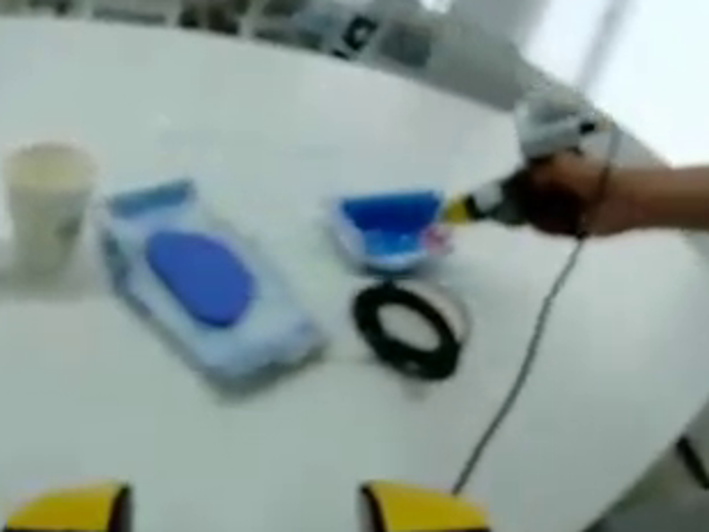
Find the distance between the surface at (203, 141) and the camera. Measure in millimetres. 570
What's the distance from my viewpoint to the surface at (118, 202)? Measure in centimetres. 37.6
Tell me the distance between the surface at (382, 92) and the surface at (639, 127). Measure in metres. 1.841
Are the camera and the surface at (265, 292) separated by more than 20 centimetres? yes
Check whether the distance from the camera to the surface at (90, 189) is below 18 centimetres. no
